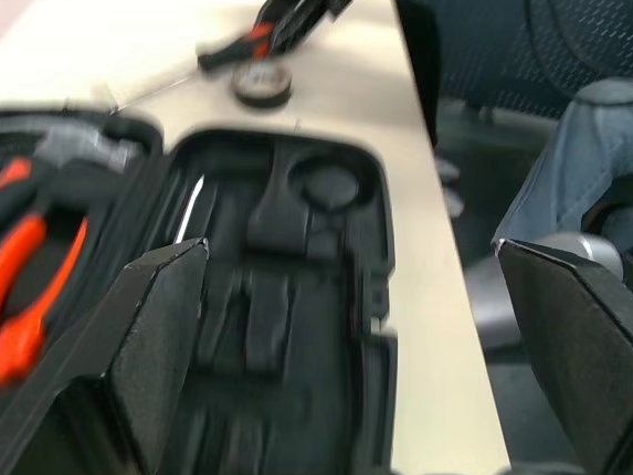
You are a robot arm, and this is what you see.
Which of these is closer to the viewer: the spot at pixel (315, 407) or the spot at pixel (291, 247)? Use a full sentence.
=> In this photo, of the spot at pixel (315, 407) and the spot at pixel (291, 247), the one closer to the camera is the spot at pixel (315, 407).
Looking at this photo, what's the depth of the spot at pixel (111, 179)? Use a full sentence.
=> Along the camera's viewing axis, the spot at pixel (111, 179) is 10.5 inches out.
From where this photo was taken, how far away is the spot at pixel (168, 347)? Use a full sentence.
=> The camera is separated from the spot at pixel (168, 347) by 3.0 inches.
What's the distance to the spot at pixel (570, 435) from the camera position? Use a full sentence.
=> Measured from the camera, the spot at pixel (570, 435) is 3.0 inches away.
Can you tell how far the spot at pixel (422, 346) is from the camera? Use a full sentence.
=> The picture puts the spot at pixel (422, 346) at a depth of 9.2 inches.
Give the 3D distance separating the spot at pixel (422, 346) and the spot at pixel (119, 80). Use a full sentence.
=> The spot at pixel (422, 346) and the spot at pixel (119, 80) sit about 11.9 inches from each other.
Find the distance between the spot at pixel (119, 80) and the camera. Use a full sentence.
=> From where the picture was taken, the spot at pixel (119, 80) is about 13.5 inches away.
